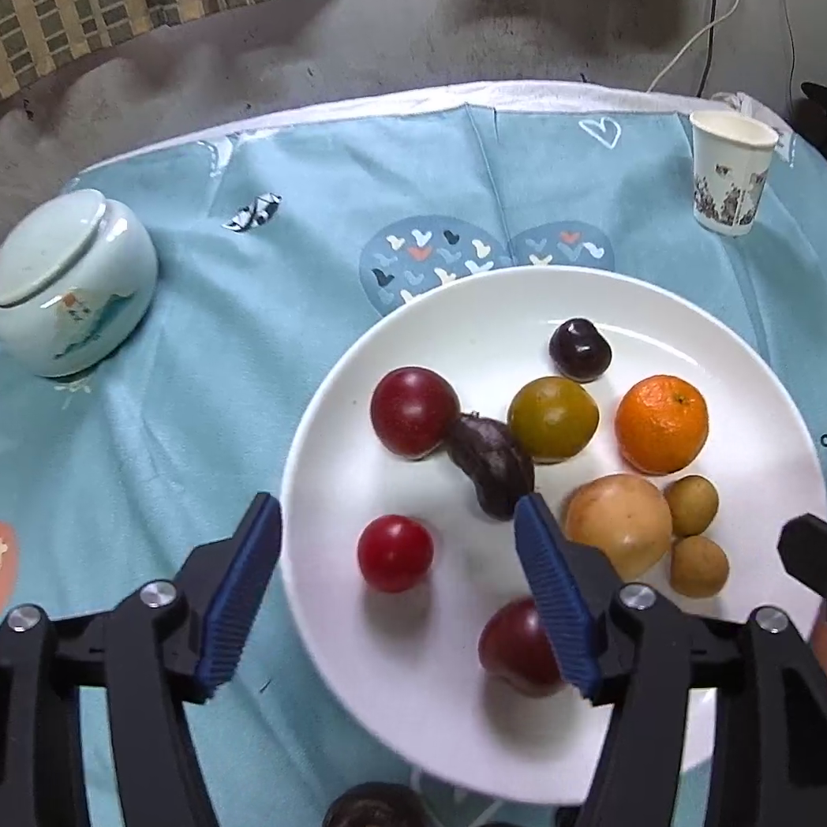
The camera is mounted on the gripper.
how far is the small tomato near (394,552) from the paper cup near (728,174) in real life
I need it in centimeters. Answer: 32.7 cm
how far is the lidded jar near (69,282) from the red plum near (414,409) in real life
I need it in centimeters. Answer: 22.0 cm
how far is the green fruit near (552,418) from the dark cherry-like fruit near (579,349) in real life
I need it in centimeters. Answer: 5.1 cm
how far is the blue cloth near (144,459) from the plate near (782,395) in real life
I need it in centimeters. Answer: 34.1 cm
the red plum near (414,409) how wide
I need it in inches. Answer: 1.4 in
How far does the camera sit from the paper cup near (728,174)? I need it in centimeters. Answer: 26.2 cm
